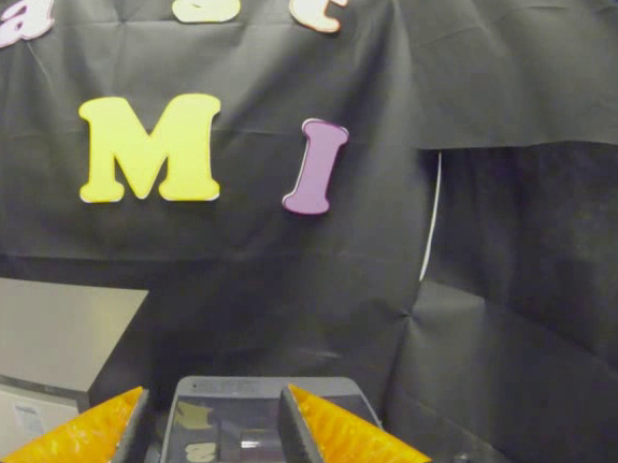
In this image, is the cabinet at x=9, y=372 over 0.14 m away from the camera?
Yep
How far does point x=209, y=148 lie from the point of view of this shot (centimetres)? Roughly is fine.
83 cm
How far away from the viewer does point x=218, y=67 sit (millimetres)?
793 mm
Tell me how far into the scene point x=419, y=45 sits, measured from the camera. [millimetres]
839 mm
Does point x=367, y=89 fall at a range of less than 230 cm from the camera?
Yep
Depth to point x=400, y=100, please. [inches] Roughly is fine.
36 in
